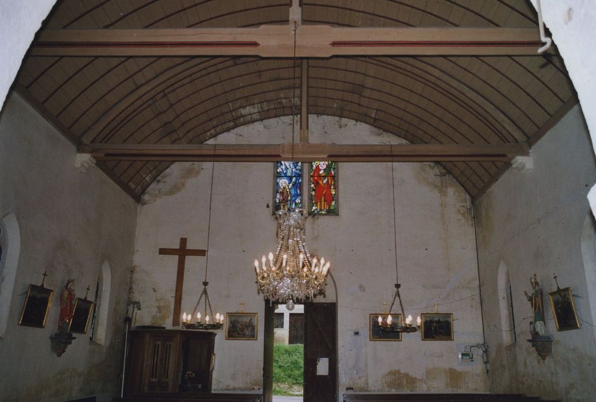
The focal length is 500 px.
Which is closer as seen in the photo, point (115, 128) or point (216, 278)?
point (115, 128)

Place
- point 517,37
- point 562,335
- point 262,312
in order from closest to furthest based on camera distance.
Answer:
point 517,37
point 562,335
point 262,312

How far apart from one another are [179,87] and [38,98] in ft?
12.4

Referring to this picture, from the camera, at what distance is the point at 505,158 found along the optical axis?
11.0m

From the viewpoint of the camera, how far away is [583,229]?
889cm

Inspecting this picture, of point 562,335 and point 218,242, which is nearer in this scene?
point 562,335

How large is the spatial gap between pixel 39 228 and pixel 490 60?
9.42 metres

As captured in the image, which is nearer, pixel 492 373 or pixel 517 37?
pixel 517 37

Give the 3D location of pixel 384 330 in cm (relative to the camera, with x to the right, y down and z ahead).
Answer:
(167, 251, 970)

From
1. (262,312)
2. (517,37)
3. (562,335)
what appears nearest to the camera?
(517,37)

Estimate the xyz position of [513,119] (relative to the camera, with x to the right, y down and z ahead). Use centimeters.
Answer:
(473, -178, 1099)

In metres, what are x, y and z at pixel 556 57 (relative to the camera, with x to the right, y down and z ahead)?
(4.34, -2.42, 8.42)

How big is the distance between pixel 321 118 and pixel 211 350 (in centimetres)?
770

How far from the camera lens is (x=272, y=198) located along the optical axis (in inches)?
597

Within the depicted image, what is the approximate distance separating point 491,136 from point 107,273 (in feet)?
33.7

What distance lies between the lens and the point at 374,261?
14586 mm

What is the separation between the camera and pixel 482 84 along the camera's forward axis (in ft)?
35.3

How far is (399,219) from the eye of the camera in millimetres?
14906

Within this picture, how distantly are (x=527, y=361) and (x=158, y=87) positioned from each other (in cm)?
1046

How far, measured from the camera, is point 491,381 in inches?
525

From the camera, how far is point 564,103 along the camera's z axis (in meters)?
9.38

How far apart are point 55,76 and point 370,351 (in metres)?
10.3

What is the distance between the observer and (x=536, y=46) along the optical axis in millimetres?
7559
